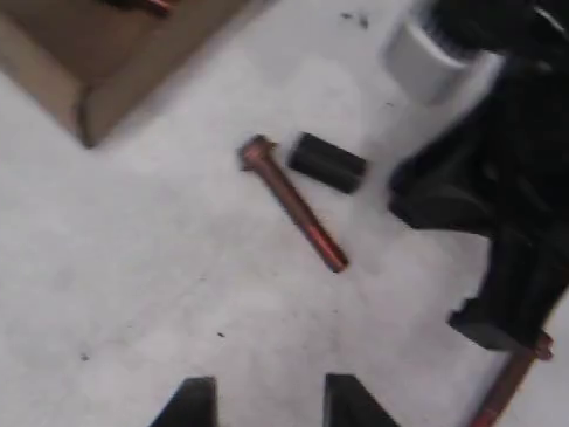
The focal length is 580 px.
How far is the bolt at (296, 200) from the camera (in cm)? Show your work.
Actual span ≈ 7.3 cm
Endpoints: (245, 143), (349, 259)
Span in pixels = sqrt((349 - 245)^2 + (259 - 143)^2) = 156 px
Distance from the camera = focal length * actual span / span in pixels = 580 * 7.3 / 156 = 27.1 cm
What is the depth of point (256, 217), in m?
0.265
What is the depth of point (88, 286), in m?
0.242
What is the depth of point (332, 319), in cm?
26.4
